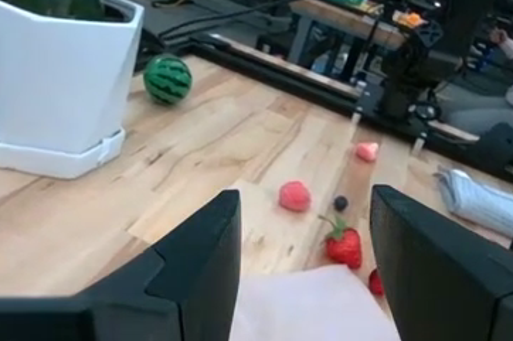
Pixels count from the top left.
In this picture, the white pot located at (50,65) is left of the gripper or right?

left

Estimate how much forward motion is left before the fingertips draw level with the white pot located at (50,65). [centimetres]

24.0 centimetres

